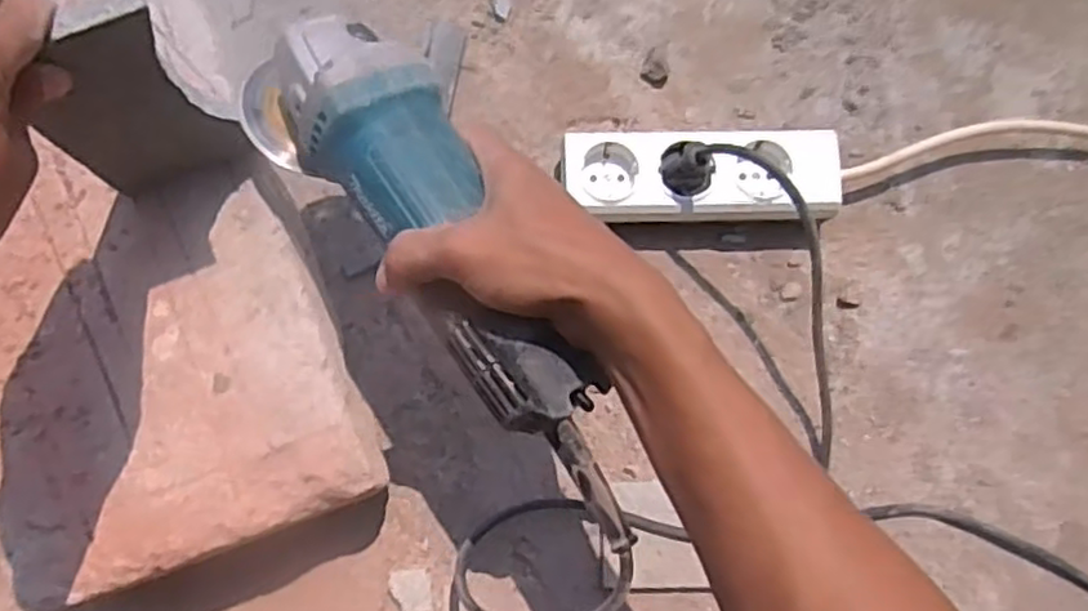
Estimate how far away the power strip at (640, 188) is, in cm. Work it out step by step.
Endpoints: (559, 176), (843, 174)
Physical size ≈ 19.8 cm
Size in pixels = √((843 − 559)² + (176 − 174)²) = 284 px
Focal length ≈ 840 px
Distance = focal length × physical size / size in pixels = 840 × 19.8 / 284 = 58.6 cm
